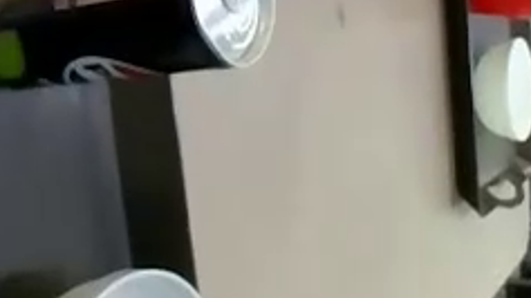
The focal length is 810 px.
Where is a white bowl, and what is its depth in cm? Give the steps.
Pixel: (505, 77)
Endpoints: (505, 43), (505, 137)
Size in the image = 137 - 43 = 94 px
Actual size ≈ 10.9 cm
Depth = focal length × actual size / size in the image = 810 × 10.9 / 94 = 93.9 cm
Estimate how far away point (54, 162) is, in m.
0.367
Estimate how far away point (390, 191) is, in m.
0.754
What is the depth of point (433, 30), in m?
0.858
